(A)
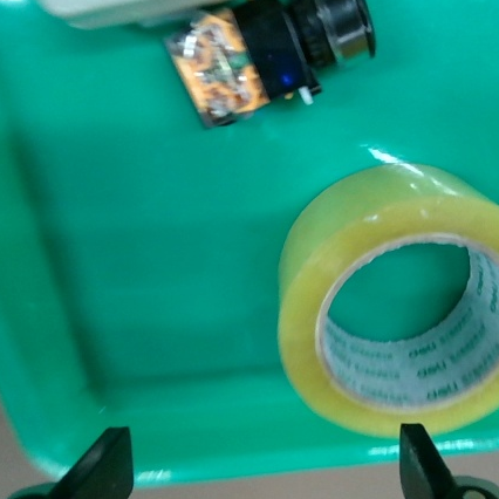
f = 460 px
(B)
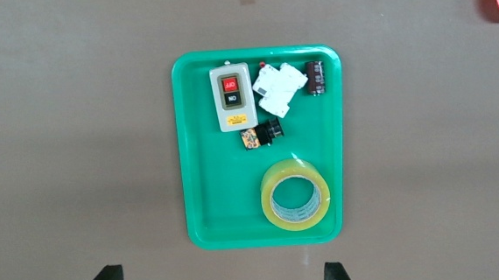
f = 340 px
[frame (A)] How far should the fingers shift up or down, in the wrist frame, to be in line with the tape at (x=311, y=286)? Up 5.3 cm.
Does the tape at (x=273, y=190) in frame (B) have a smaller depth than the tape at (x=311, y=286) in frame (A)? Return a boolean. False
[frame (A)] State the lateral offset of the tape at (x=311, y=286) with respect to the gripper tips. Right 1.6 cm.
